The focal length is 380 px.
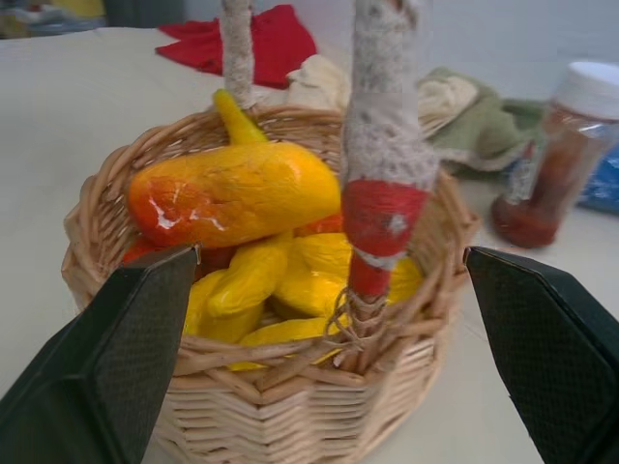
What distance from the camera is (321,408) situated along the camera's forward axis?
0.14m

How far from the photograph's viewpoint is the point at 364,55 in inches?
3.30

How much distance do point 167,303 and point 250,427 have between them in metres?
0.08

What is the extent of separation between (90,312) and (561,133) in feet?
1.11

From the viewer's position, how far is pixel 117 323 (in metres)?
0.06

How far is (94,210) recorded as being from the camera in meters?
0.18

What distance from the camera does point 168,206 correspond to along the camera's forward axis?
192mm

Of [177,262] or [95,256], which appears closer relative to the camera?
[177,262]

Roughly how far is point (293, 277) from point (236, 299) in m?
0.05

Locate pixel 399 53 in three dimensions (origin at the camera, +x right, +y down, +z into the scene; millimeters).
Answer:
(20, -38, 82)

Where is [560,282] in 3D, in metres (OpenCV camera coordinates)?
(0.047, 0.010, 0.070)

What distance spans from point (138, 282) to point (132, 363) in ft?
0.05

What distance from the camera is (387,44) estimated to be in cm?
8.1

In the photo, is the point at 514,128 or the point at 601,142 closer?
the point at 601,142

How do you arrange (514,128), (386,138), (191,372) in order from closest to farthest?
1. (386,138)
2. (191,372)
3. (514,128)

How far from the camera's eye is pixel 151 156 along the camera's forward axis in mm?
228

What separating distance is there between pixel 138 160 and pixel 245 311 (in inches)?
4.29

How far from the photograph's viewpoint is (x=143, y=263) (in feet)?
0.26

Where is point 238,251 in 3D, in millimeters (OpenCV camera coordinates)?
(-37, 12, 210)

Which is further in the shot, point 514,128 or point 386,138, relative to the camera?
point 514,128

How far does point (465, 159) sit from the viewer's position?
0.40m

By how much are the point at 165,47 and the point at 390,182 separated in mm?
783

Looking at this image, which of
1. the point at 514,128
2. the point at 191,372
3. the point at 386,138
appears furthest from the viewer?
the point at 514,128
